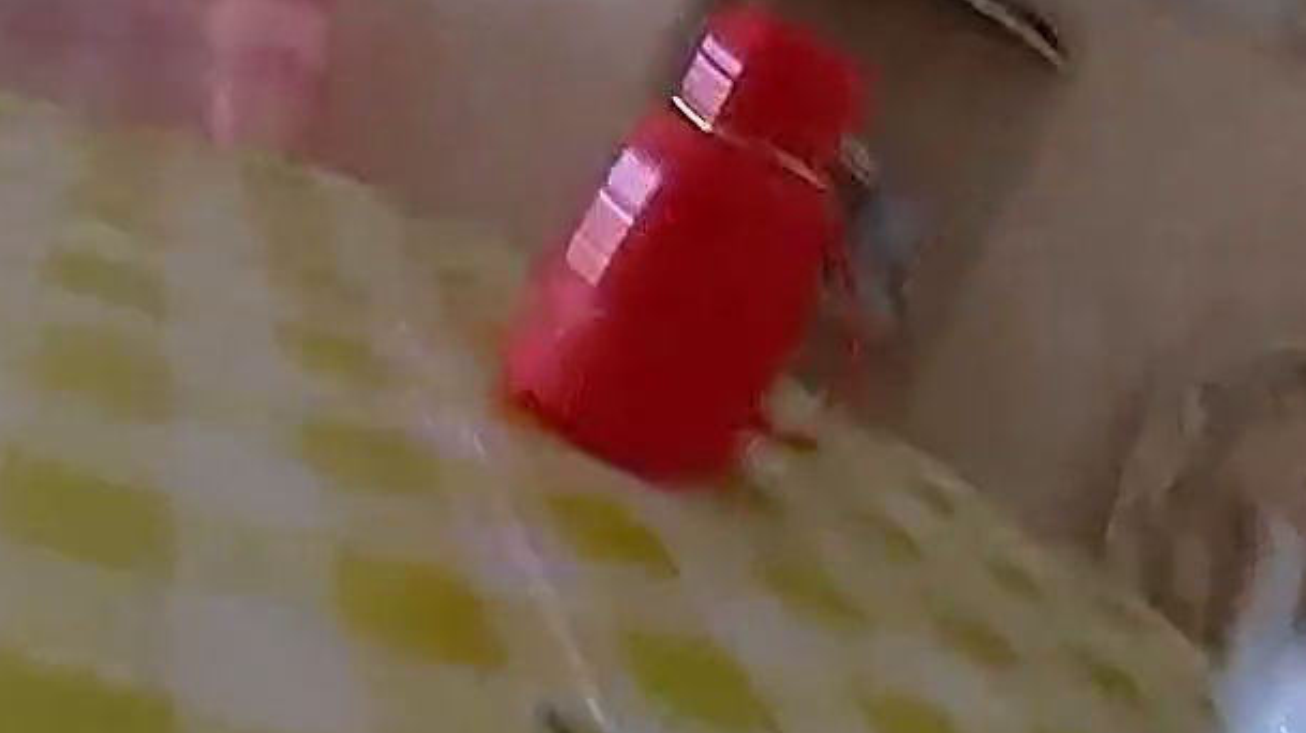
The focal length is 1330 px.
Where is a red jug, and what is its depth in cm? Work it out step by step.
Location: (657, 324)
Endpoints: (599, 192), (816, 300)
Apparent size = sqrt((816 - 599)^2 + (300 - 192)^2) = 242 px
Real size: about 12.1 cm
Distance from the camera = focal length * real size / apparent size = 1330 * 12.1 / 242 = 66.5 cm
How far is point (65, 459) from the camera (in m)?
0.41
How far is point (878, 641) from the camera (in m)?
0.58
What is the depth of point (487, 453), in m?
0.58
